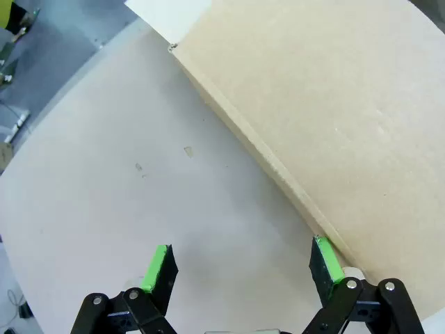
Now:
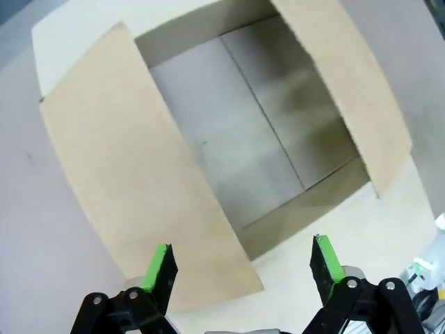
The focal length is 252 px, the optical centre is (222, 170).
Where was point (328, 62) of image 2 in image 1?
out of view
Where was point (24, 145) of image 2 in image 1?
[130, 154]
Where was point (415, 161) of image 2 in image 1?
out of view
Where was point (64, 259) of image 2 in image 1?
[206, 303]
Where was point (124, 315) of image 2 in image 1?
on the gripper
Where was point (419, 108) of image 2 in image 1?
out of view
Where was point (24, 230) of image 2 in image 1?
[138, 271]
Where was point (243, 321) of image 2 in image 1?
out of view
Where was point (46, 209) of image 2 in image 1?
[174, 234]
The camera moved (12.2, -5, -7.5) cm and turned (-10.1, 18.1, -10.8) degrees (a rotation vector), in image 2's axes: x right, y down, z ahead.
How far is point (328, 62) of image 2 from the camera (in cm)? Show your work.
In image 1: out of view, so can't triangulate
Estimated depth ≈ 19.7 cm
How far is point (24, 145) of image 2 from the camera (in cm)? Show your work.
In image 1: (130, 154)
Lens distortion: too large to triangulate
Estimated depth ≈ 29.2 cm
